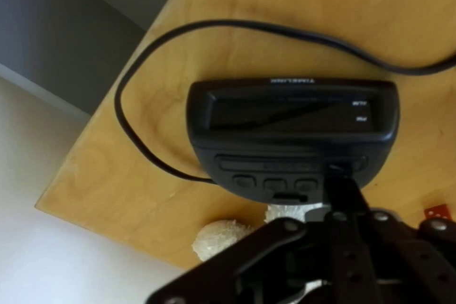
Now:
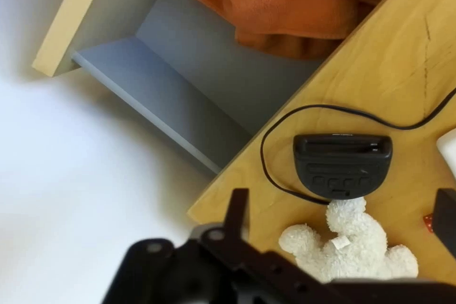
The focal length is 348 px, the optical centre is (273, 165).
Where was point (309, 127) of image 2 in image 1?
[214, 67]
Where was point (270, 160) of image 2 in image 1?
[152, 129]
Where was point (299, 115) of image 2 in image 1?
[187, 42]
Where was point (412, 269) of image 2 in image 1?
hidden
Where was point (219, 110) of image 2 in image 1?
[106, 8]
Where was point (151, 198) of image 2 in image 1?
out of view
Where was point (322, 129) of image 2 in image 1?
[241, 73]
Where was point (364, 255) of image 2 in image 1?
hidden
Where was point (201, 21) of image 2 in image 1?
out of view
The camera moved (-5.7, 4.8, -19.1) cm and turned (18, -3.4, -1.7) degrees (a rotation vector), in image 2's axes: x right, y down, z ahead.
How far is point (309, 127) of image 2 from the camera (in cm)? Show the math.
Match in image 1: (214, 67)
Lens distortion: small
Without the rotation = (214, 67) rotated by (-18, 3.4, 1.7) degrees = (238, 178)
Parallax in x = 238 - 309 = -71 px
Pixels from centre = 238 - 273 = -35 px
Depth = (focal length * move right - pixels from centre * move ahead) / parallax = (348 * (-5.7) - (-35) * (-19.1)) / (-71) = (-1983.6 - 668.5) / (-71) = -2652.1 / (-71) = 37.4 cm
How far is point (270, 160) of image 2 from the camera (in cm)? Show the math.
Match in image 1: (152, 129)
Lens distortion: small
Without the rotation = (152, 129) rotated by (-18, 3.4, 1.7) degrees = (173, 236)
Parallax in x = 173 - 270 = -97 px
Pixels from centre = 173 - 273 = -100 px
Depth = (focal length * move right - pixels from centre * move ahead) / parallax = (348 * (-5.7) - (-100) * (-19.1)) / (-97) = (-1983.6 - 1910) / (-97) = -3893.6 / (-97) = 40.1 cm
